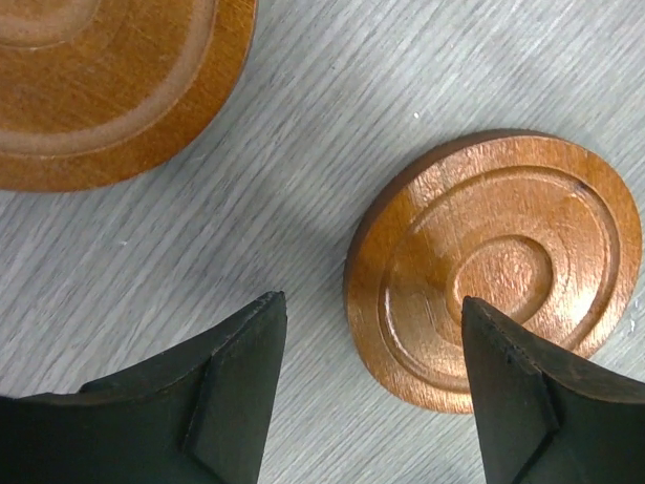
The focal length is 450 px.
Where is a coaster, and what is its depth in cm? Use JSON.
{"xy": [501, 224], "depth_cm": 15.0}
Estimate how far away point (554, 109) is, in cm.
14.7
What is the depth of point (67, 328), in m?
0.143
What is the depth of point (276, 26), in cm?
12.1
